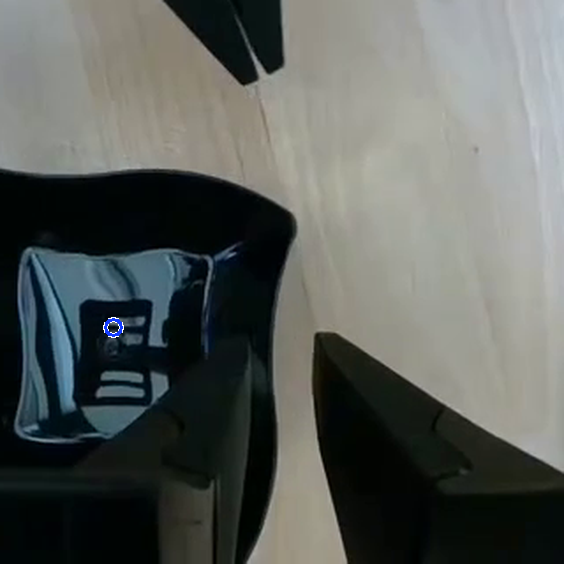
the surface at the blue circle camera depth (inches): 6
